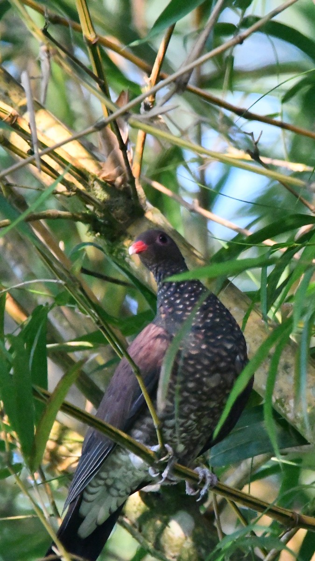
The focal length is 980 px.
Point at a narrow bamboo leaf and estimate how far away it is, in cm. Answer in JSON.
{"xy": [270, 390], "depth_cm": 82.1}
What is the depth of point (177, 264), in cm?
122.1
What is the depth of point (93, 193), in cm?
119.4
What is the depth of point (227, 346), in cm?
111.7
